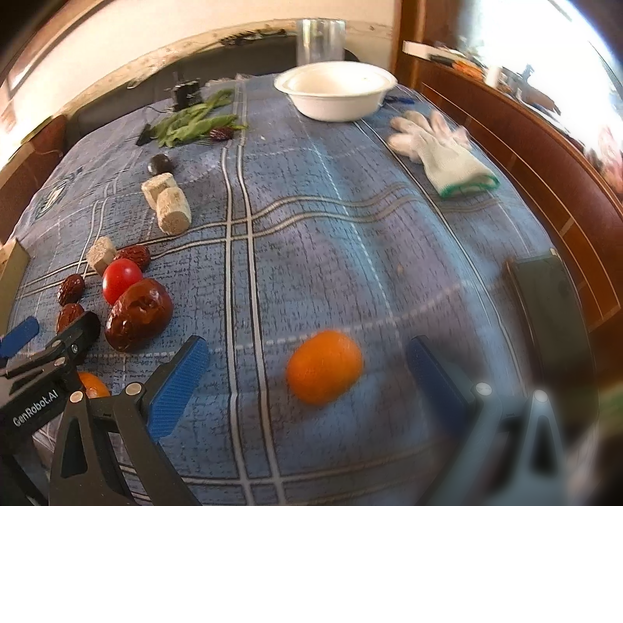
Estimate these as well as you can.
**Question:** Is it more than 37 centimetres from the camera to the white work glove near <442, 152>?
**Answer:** no

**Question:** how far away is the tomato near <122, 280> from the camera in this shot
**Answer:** about 10.5 centimetres

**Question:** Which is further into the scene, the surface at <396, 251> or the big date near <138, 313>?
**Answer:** the surface at <396, 251>

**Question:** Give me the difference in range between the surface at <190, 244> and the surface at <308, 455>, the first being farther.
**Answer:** about 6.7 centimetres

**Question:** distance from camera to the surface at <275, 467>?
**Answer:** about 7.8 centimetres

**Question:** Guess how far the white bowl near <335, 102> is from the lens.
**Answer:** about 20.9 centimetres

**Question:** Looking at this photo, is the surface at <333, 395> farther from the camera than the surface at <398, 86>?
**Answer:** no

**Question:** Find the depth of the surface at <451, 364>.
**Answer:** about 7.5 centimetres

